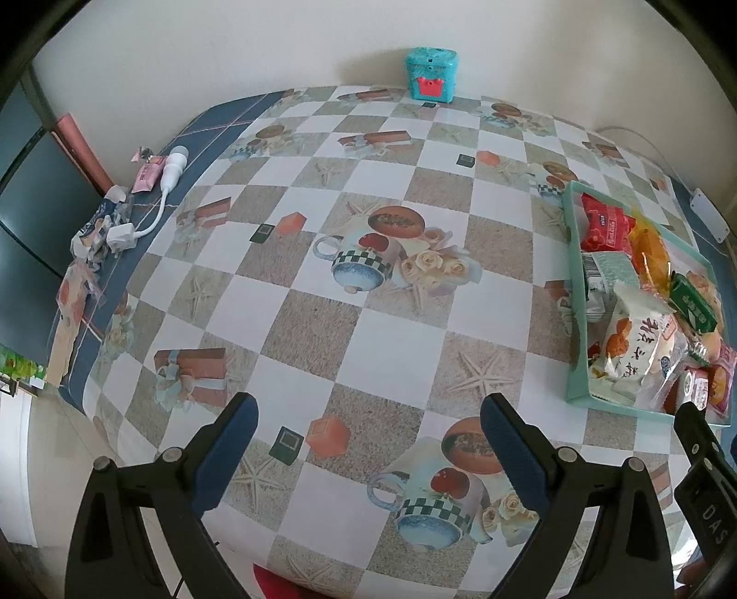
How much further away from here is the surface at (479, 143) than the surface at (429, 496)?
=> approximately 6 in
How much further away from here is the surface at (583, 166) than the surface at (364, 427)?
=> approximately 3 in
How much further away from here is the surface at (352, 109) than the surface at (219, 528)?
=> approximately 8 in
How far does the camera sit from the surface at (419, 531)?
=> approximately 6 in
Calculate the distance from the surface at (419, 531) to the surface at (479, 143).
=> approximately 16 in
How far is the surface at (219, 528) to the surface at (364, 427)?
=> approximately 6 in
